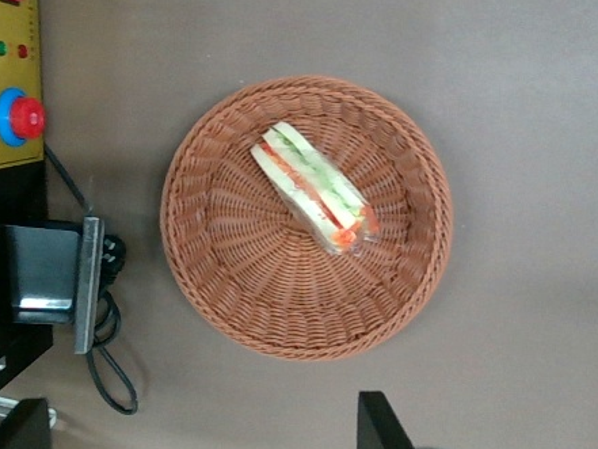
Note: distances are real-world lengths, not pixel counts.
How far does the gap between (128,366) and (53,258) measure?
0.586 ft

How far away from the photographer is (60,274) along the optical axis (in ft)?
1.827

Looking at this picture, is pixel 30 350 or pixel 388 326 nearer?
pixel 388 326

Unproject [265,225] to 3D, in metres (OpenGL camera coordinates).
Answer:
(-0.037, -0.001, -0.574)

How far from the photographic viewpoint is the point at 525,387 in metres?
0.609

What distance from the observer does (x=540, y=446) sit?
2.050ft

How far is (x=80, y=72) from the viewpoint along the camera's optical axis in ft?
1.855

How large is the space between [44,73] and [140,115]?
118 mm

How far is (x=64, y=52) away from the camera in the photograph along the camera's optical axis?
0.562 meters

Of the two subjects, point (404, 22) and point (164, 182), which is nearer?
point (404, 22)

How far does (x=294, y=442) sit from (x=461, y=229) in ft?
1.081

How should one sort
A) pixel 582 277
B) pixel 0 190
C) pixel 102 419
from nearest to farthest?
1. pixel 0 190
2. pixel 582 277
3. pixel 102 419

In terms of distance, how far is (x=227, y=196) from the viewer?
1.872 feet

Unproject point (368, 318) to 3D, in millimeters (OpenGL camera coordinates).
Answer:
(73, -99, -564)

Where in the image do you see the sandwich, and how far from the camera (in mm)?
[315, 186], 478 mm

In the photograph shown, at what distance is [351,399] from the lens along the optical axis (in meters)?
0.631

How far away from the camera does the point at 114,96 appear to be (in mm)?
569

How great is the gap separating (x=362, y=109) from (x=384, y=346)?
27.5 centimetres
